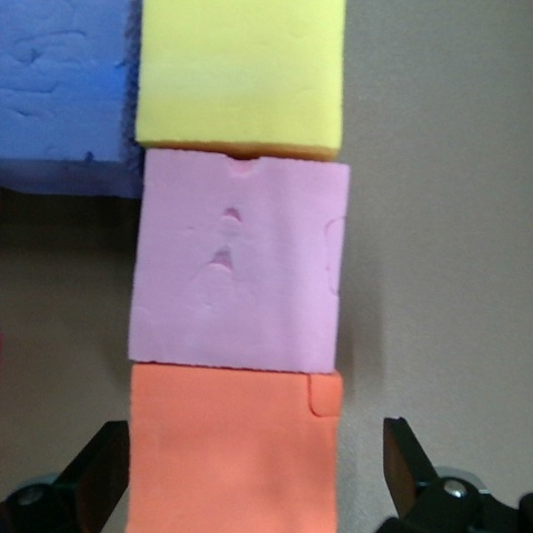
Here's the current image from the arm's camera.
> how far to the pink cube at 237,265 from the fingertips
Answer in m. Roughly is fine. Format: JSON
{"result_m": 0.07}
> how much up/down does the arm need to go, in the tool frame, to face the yellow cube at 241,72 straight on
Answer in m. Roughly is fine. Format: JSON Use signs: + is up.
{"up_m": 0.12}
> Figure out the distance from the fingertips to the orange cube at 233,450. Answer in m. Roughly is fine. Format: JSON
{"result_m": 0.04}
